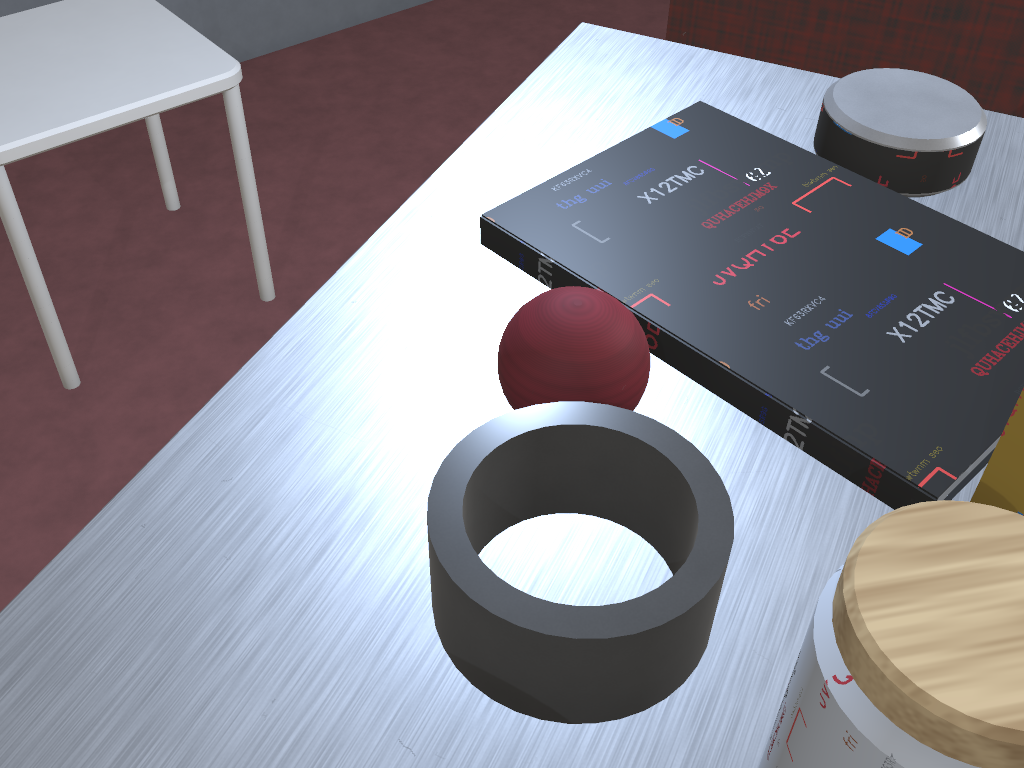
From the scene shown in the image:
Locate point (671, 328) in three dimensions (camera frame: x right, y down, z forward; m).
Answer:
(0.068, -0.024, 0.460)

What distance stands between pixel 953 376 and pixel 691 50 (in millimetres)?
333

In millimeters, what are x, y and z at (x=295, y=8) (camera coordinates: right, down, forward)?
(-546, -947, 2701)

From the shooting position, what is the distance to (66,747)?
13.14 inches

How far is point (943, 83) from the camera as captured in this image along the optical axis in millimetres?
588

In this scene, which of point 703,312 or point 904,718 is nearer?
point 904,718

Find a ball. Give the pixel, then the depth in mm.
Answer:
(573,351), 393 mm

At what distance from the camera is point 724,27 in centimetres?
93.0

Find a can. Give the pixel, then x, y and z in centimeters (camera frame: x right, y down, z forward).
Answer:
[901,130], at (20.0, -13.0, 55.0)

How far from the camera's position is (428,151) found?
94.01 inches

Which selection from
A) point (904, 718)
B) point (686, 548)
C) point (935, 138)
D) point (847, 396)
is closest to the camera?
point (904, 718)

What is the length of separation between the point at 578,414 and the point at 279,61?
252.8cm

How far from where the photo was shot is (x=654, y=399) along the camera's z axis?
0.452 meters

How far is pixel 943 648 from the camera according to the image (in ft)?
0.732

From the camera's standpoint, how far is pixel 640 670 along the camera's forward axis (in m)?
0.327

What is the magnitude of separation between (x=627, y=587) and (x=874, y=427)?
0.395 feet

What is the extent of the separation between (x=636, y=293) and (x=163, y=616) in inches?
9.40

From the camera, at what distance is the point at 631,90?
2.128 ft

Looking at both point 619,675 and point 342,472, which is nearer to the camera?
point 619,675
